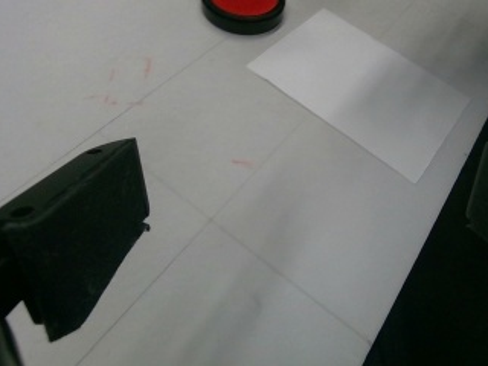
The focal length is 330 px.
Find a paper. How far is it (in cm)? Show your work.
Location: (359, 92)
Endpoints: (289, 35), (443, 142)
Apparent size = √((443 − 289)² + (142 − 35)²) = 188 px
Real size ≈ 14.6 cm
Depth = focal length × real size ÷ apparent size = 330 × 14.6 ÷ 188 = 25.6 cm
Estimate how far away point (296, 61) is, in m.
0.256
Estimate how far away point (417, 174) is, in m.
0.223
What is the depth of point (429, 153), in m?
0.233
